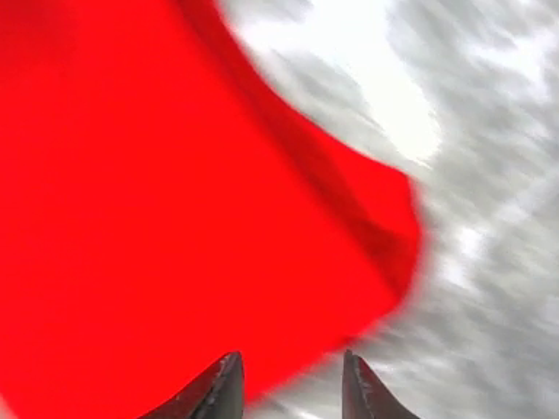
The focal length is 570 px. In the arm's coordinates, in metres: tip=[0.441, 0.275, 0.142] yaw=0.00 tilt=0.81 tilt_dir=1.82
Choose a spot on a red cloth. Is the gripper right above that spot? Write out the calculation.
Red cloth: at (77, 169)
Going straight down, the gripper lands at: (364, 313)
Offset right in the picture: about -0.137 m
Offset up in the picture: about 0.066 m
Picture right, in the arm's axes = (cos(yaw), sin(yaw)) = (cos(0.00), sin(0.00)) = (1.000, 0.000)
Picture up, in the arm's axes = (-sin(yaw), cos(yaw)) = (0.000, 1.000)
Move = offset right * picture right + offset up * picture up = -0.137 * (1.000, 0.000) + 0.066 * (0.000, 1.000) = (-0.137, 0.066) m
Goal = tip + move = (0.441, 0.275) + (-0.137, 0.066) = (0.304, 0.341) m
Distance to move = sqrt((-0.137)^2 + 0.066^2) = 0.152 m
Lined up (within 0.02 m)? 0.152 >= 0.02, so no
